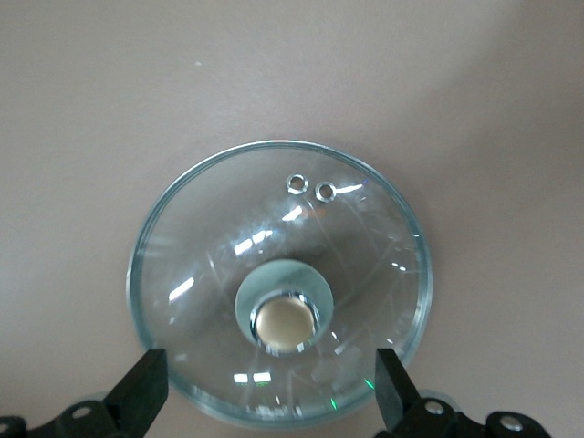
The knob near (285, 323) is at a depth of 9.2 in.
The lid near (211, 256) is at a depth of 10.8 in.
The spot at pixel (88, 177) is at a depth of 10.3 in.
